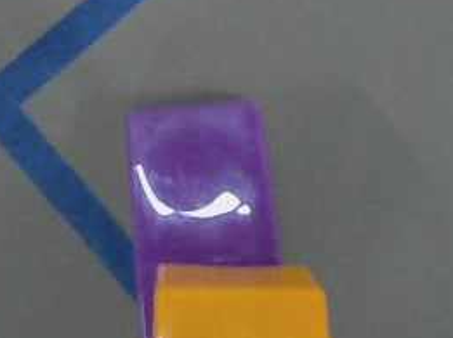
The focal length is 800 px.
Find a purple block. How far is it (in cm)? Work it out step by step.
Position in the image: (200, 181)
Edge pixels: (135, 241), (275, 227)
Size in pixels = √((275 − 135)² + (241 − 227)²) = 141 px
Physical size ≈ 3.3 cm
Depth = focal length × physical size ÷ size in pixels = 800 × 3.3 ÷ 141 = 18.7 cm
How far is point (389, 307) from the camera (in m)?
0.202
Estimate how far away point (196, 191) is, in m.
0.187
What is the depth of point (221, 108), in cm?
19.1
